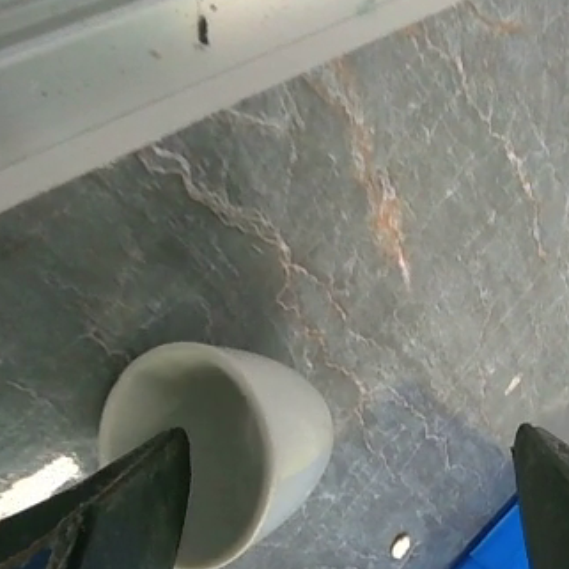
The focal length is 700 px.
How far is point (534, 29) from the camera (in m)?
0.188
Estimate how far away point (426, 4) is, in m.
0.162
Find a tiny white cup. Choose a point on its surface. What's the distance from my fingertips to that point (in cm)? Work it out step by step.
Where the fingertips would meet: at (354, 421), depth: about 14.9 cm
Tiny white cup: at (284, 436), depth: about 13.3 cm
Forward = object depth - fingertip depth = 13.3 - 14.9 = -1.6 cm
Right of the fingertips: about -1.3 cm
Down from the fingertips: about 0.1 cm
Total distance = sqrt(forward^2 + right^2 + down^2) = sqrt((-1.6)^2 + (-1.3)^2 + 0.1^2) = 2.1 cm
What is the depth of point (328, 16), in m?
0.158
